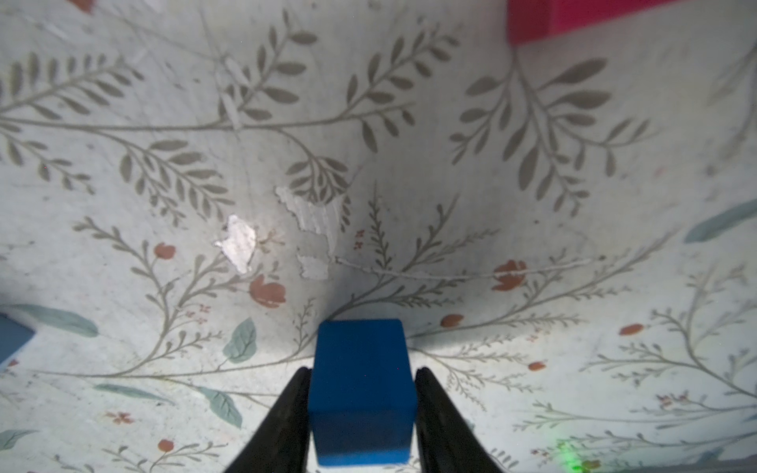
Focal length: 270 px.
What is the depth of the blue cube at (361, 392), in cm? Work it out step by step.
True size ≈ 3.0 cm
Opposite edges: (309, 394), (415, 390)
Size in pixels = √((415 - 309)² + (394 - 390)²) = 106 px
Depth = focal length × true size / size in pixels = 270 × 3.0 / 106 = 7.6 cm
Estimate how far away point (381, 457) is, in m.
0.077
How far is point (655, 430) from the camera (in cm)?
13.6
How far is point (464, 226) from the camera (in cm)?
8.0
